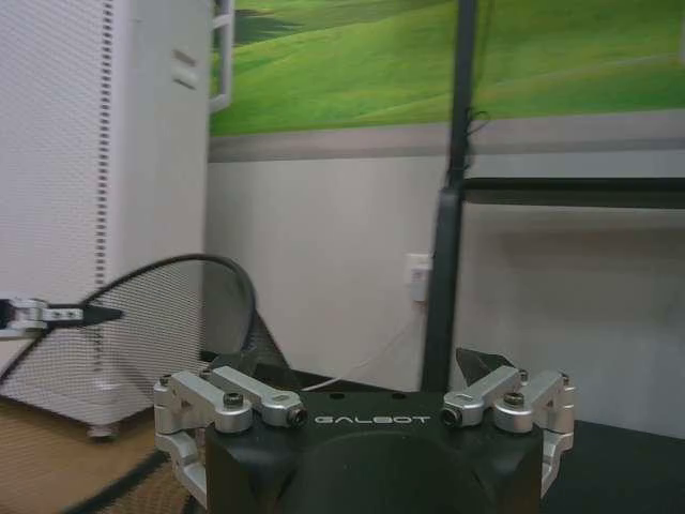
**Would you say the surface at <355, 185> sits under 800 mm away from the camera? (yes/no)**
no

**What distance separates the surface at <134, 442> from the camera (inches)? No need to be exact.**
around 35 in

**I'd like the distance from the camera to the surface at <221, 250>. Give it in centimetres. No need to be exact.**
around 132 cm

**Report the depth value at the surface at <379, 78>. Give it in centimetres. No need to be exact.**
around 111 cm

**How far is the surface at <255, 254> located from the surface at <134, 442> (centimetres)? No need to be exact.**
around 60 cm

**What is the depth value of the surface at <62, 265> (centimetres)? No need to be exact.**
around 86 cm

